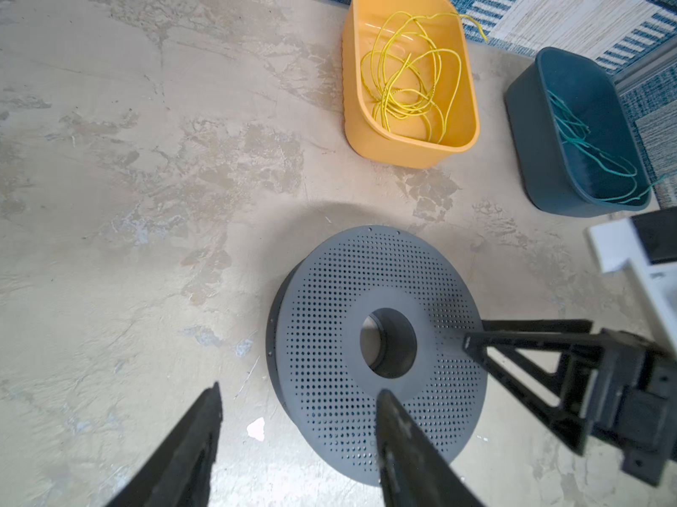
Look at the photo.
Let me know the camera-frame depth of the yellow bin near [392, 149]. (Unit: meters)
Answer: 0.342 meters
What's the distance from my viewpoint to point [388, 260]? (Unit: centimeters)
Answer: 27.7 centimeters
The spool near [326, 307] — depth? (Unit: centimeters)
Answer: 24.4 centimeters
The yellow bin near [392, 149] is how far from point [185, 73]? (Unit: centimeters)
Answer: 25.9 centimeters
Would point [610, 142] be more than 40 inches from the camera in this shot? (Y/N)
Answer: N
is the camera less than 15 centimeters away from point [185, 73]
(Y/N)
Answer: N
